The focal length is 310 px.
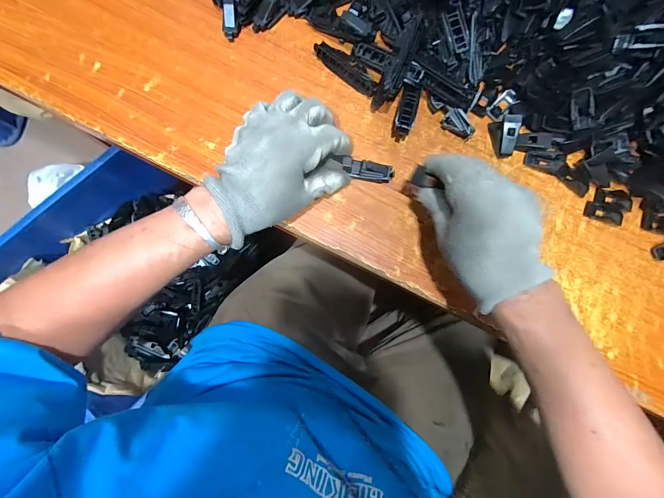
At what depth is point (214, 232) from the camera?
0.853 feet

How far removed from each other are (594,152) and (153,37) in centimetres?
49.2

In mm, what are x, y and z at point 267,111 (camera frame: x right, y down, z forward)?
(-58, -123, 277)

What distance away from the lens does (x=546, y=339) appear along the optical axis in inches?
8.98

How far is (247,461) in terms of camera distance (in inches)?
8.53

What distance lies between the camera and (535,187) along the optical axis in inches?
13.53

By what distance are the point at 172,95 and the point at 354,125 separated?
0.196 metres

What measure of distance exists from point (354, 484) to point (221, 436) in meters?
0.108

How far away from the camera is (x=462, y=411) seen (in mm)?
432

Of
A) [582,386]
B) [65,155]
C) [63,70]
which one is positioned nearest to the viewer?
[582,386]

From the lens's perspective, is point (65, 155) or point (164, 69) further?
point (65, 155)

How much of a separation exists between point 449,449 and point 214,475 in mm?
329

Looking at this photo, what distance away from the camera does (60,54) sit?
1.074ft

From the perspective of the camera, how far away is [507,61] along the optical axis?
0.350 m

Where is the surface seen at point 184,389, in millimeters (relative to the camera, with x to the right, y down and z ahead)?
(-156, 149, 328)

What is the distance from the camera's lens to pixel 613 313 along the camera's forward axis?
1.094ft

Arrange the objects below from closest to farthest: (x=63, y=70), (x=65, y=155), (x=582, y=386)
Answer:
(x=582, y=386) → (x=63, y=70) → (x=65, y=155)

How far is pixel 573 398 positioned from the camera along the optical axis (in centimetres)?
22.4

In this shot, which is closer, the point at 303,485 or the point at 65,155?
the point at 303,485

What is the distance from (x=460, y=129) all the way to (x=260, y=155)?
0.218m

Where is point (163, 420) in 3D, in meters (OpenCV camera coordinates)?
(-0.122, 0.123, 0.224)

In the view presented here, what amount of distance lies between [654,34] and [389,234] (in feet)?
0.996
